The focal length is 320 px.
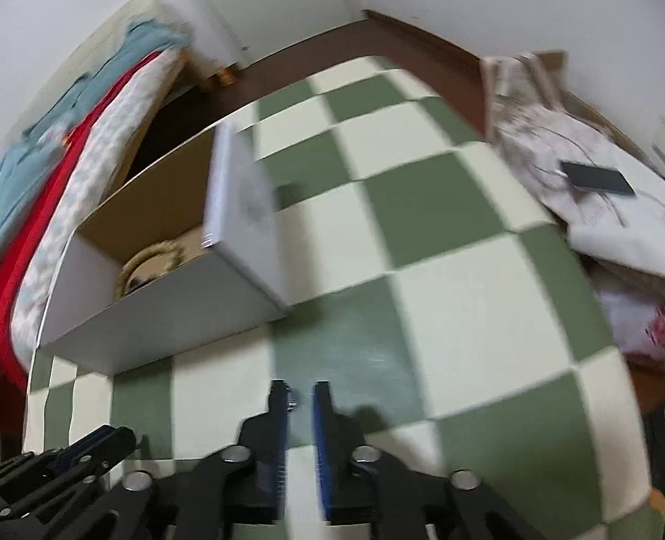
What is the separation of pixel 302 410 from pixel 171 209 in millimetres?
190

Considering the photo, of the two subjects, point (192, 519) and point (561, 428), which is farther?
point (561, 428)

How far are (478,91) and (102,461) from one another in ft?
4.238

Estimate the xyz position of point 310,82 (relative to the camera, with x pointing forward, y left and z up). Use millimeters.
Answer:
(338, 20, 226)

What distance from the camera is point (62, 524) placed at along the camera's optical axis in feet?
0.207

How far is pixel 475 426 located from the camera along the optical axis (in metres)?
0.119

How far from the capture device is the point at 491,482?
10.2 centimetres

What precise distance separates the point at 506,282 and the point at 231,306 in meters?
0.143

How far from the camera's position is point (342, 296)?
0.175 meters

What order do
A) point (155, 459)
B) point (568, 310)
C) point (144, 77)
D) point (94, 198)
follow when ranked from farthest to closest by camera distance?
point (144, 77), point (94, 198), point (155, 459), point (568, 310)

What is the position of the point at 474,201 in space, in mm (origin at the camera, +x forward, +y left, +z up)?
(179, -86, 43)

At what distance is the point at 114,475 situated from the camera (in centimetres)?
15.7

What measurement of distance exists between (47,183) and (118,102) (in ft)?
1.515

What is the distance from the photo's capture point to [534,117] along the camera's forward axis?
511 mm

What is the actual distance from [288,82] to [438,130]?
1.488 m

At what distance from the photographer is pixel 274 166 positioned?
263 mm

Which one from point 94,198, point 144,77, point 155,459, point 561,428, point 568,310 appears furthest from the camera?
point 144,77

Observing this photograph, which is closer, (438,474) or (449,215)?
(438,474)

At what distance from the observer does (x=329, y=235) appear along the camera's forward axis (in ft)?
0.659

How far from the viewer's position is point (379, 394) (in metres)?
0.141

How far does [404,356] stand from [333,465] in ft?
0.276

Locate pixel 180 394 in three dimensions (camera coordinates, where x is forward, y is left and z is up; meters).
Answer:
(0.176, 0.096, -0.078)

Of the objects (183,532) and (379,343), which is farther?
(379,343)
